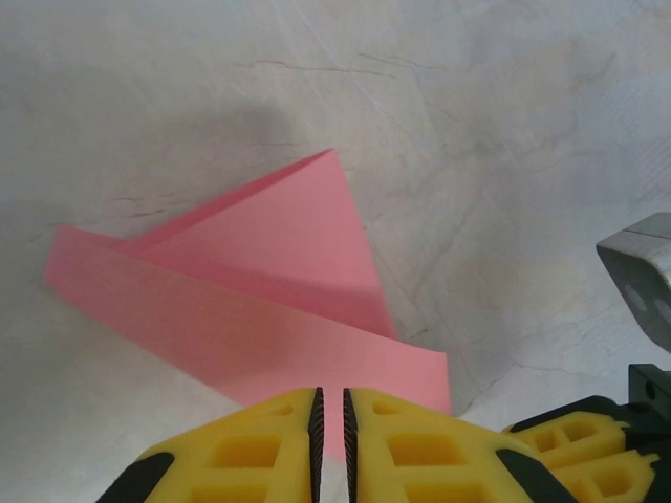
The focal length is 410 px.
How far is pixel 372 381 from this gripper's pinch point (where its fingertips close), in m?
0.075

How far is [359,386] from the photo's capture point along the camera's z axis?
161 mm

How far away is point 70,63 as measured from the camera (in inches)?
3.98

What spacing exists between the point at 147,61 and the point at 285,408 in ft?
0.322

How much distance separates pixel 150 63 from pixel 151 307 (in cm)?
6.7

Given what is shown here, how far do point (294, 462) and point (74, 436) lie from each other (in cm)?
7.4

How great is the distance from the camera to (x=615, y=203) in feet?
1.076

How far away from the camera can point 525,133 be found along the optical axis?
238 mm

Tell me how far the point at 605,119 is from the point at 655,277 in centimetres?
25.0

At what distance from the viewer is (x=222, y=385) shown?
0.411 ft

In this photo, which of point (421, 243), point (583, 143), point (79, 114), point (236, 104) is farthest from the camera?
point (583, 143)

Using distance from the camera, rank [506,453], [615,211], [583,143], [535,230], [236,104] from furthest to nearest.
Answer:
[615,211] > [583,143] > [535,230] > [236,104] > [506,453]

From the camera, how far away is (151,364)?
0.373 feet

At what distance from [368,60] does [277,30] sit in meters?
0.041

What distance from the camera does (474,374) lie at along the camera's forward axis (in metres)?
0.209

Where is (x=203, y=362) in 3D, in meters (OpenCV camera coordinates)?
(-0.037, 0.032, 0.121)

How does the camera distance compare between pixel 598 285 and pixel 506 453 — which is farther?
pixel 598 285

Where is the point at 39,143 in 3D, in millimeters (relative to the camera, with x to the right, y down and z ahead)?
(-70, -26, 97)

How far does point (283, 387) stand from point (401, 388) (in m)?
0.058

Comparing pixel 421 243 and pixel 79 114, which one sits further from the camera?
pixel 421 243

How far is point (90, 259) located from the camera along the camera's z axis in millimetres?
104

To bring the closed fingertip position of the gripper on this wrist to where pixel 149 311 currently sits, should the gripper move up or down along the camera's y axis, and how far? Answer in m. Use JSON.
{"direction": "up", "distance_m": 0.019}

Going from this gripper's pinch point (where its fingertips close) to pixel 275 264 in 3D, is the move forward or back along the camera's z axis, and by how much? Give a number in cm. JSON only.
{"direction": "forward", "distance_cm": 4.3}

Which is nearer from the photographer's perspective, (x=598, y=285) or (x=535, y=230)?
(x=535, y=230)

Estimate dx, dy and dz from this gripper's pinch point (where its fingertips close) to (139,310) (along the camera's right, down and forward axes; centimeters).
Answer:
(-5.1, -2.0, 1.6)

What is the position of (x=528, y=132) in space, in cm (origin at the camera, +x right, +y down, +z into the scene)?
(11.7, -7.1, 24.1)

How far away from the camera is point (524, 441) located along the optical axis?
150 mm
